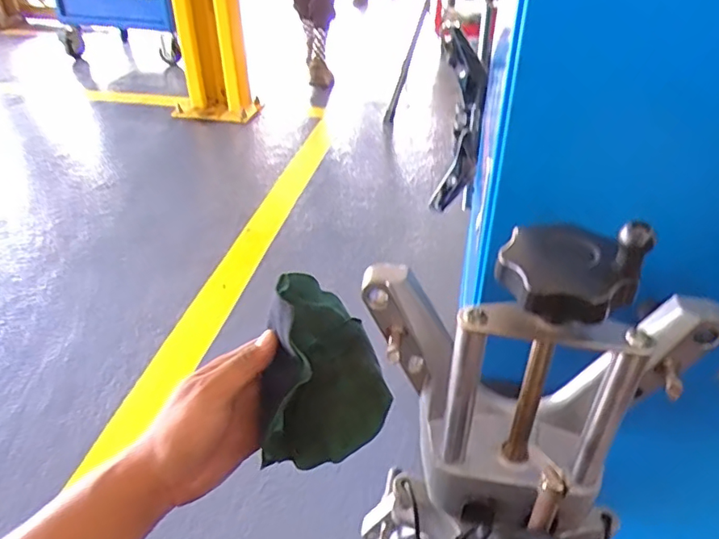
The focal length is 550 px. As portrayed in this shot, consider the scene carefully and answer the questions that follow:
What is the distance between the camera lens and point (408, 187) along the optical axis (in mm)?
1864

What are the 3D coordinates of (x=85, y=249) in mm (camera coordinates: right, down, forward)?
(-835, -60, 1689)

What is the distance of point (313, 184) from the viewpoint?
188.4 cm

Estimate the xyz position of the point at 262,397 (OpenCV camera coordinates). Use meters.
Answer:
(-0.078, 0.103, 0.448)

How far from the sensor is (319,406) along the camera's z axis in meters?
0.43

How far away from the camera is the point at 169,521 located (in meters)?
0.93

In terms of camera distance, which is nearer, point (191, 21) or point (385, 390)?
point (385, 390)

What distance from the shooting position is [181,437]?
37.3 cm

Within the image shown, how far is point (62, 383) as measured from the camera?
1.21m

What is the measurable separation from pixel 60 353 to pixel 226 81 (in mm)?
1462

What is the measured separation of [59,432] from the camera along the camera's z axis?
110.1 cm

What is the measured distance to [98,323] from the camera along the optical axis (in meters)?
1.36

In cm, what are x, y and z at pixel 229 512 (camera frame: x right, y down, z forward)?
(-22.1, 41.5, 94.6)

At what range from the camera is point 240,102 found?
2376 millimetres

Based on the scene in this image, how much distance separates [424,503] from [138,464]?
21.6 cm

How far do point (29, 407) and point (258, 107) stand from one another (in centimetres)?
170.3

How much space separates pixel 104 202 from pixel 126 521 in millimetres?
1735

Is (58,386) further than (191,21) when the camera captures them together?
No

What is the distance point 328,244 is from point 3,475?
0.94 meters

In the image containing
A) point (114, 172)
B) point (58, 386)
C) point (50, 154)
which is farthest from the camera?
point (50, 154)

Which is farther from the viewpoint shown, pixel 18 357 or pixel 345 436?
pixel 18 357

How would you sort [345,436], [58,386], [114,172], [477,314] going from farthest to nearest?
[114,172]
[58,386]
[345,436]
[477,314]

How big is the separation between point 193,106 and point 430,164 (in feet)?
3.90
